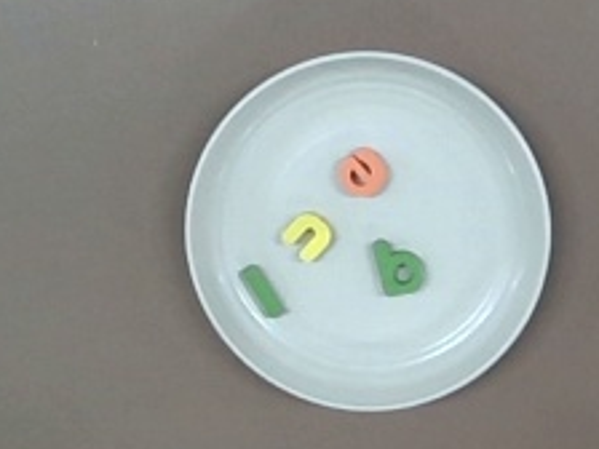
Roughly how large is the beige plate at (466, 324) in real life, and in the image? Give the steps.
Actual size: about 19.9 cm
Edges: (185, 231), (552, 231)
Apparent size = 552 - 185 = 367 px
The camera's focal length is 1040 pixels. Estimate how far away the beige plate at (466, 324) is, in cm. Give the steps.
Distance = focal length * actual size / apparent size = 1040 * 19.9 / 367 = 56.4 cm
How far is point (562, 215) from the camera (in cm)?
58.3
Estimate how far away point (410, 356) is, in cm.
59.3
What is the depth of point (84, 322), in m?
0.599
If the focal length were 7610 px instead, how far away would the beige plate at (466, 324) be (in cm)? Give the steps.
Distance = focal length * actual size / apparent size = 7610 * 19.9 / 367 = 412.6 cm
